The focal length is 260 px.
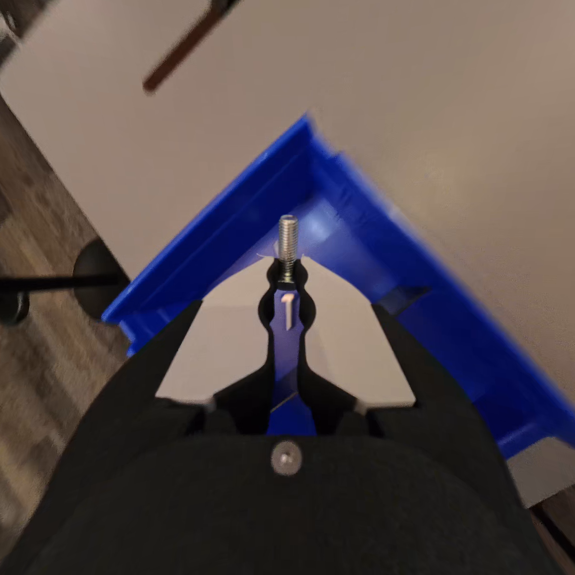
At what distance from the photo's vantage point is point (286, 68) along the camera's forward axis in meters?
0.263

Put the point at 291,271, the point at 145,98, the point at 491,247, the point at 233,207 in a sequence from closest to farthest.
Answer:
the point at 291,271
the point at 233,207
the point at 491,247
the point at 145,98

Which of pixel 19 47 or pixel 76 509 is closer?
pixel 76 509

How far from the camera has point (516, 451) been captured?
0.206 m

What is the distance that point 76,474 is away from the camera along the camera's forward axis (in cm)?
5.1

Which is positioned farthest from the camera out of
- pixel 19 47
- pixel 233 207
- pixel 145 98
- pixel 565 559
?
pixel 565 559

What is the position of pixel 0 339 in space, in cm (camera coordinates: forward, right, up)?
(140.4, -152.5, -27.1)

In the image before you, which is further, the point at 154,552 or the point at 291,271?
the point at 291,271

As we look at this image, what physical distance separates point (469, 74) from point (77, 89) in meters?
0.435

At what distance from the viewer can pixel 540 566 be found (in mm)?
42

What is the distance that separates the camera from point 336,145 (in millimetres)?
261

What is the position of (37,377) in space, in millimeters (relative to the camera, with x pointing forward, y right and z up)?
(1378, -1299, -462)

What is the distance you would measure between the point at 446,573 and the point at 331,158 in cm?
18.4

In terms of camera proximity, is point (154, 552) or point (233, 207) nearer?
point (154, 552)

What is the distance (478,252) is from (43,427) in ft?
6.622

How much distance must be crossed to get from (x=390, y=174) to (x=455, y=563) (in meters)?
0.275

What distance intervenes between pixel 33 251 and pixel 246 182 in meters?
1.685

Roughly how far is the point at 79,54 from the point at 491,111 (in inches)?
18.20

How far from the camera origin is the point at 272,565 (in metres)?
0.039

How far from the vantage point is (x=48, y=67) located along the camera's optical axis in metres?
0.317

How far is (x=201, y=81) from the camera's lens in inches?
11.08

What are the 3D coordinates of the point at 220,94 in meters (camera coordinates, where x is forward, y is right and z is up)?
(0.279, -0.074, 0.214)

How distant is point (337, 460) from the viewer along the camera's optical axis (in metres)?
0.050
